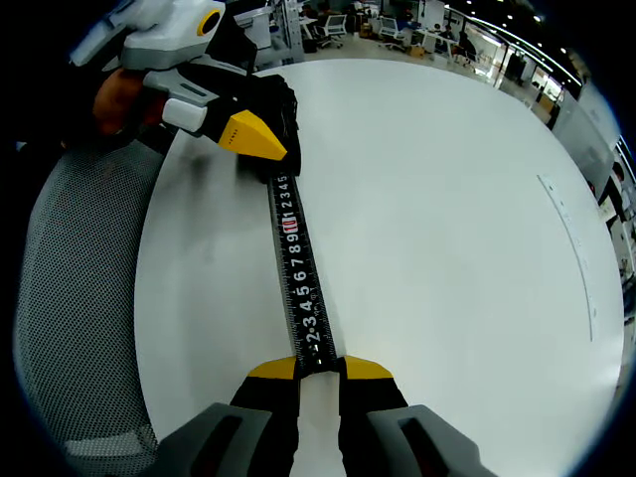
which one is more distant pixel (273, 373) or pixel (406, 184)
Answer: pixel (406, 184)
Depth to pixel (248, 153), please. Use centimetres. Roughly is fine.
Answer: approx. 14 cm
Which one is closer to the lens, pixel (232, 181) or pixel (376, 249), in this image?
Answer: pixel (376, 249)
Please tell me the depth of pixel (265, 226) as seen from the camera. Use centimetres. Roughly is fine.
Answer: approx. 17 cm
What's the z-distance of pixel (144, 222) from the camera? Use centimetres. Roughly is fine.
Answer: approx. 19 cm
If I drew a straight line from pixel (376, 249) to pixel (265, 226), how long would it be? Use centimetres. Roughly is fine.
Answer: approx. 9 cm
